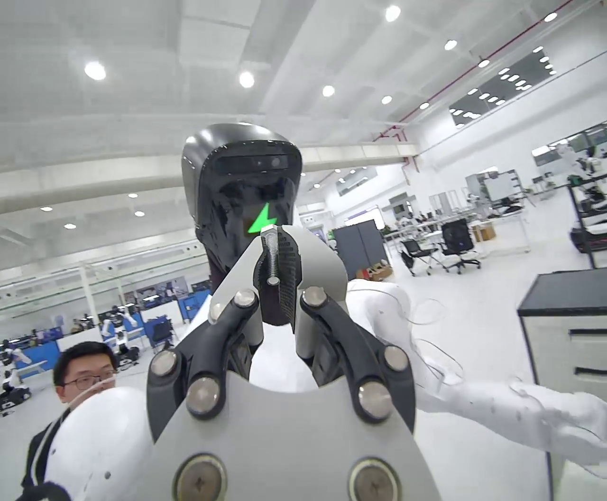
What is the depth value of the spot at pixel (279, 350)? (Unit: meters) ~0.29 metres
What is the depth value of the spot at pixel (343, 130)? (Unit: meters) ~6.35 metres
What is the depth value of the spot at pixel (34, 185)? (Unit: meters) ~3.64 metres
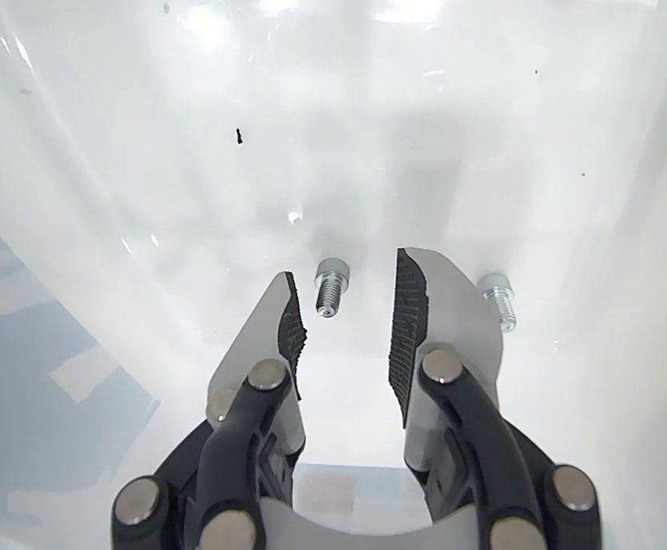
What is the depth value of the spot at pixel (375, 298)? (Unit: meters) ~0.15 metres
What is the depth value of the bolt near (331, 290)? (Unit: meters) ~0.14 metres
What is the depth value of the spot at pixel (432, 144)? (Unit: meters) ~0.11 metres
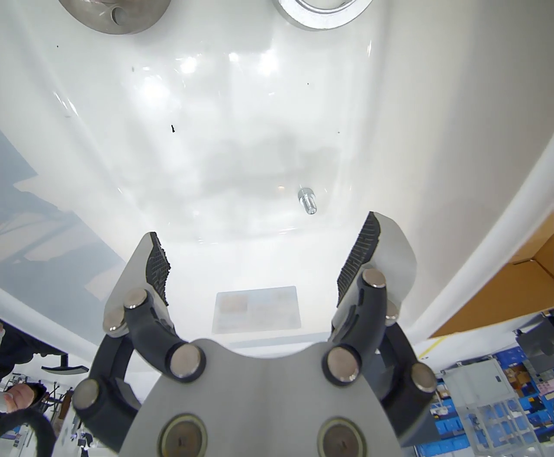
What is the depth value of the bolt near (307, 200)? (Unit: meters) ~0.15 metres
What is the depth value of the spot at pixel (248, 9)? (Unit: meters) ~0.09 metres
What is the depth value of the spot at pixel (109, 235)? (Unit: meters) ~0.19 metres
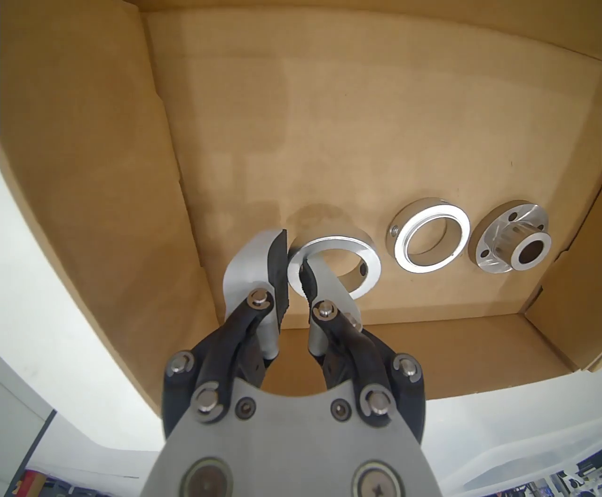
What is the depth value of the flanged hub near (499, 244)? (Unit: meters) ~0.15 metres
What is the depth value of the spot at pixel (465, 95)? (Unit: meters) ~0.11 metres
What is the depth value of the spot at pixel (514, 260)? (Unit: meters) ~0.14 metres
